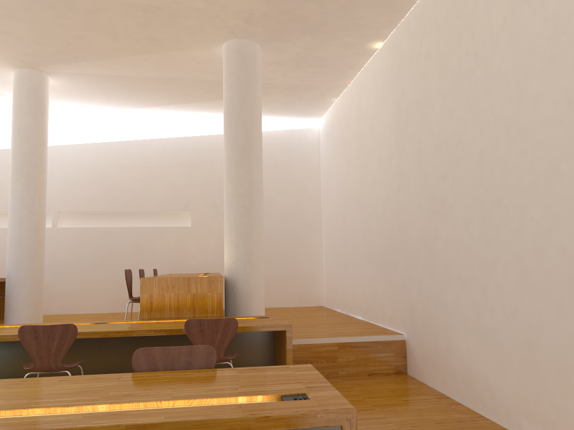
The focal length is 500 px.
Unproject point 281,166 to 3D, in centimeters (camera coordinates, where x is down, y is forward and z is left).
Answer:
(-84, 863, 10)

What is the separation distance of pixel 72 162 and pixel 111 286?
7.00 feet

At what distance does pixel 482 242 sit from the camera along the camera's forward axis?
3.47m

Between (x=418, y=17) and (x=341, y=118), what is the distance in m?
2.82

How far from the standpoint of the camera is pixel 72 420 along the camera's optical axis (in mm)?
1532

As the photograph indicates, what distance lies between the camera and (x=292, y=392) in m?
1.82

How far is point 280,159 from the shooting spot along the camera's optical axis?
864 cm

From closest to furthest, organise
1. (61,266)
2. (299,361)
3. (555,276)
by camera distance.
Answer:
(555,276)
(299,361)
(61,266)

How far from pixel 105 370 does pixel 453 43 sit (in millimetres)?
4015

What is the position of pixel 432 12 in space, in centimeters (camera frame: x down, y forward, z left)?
(-173, 425, -124)

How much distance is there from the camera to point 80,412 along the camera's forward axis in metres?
1.69

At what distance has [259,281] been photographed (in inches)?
205

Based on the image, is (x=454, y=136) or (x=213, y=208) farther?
(x=213, y=208)

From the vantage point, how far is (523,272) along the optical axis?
302cm

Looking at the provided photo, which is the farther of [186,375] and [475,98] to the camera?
[475,98]

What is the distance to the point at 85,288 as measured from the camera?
7.95 m

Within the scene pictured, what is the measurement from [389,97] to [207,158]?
4011 mm

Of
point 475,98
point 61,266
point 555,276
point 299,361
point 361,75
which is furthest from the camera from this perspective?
point 61,266

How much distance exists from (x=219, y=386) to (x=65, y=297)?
683 cm

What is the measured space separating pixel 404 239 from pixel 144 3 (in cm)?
339

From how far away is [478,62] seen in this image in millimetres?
3513

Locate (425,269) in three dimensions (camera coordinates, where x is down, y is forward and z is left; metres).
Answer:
(0.48, 4.42, -1.23)

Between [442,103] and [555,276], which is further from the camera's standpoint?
[442,103]
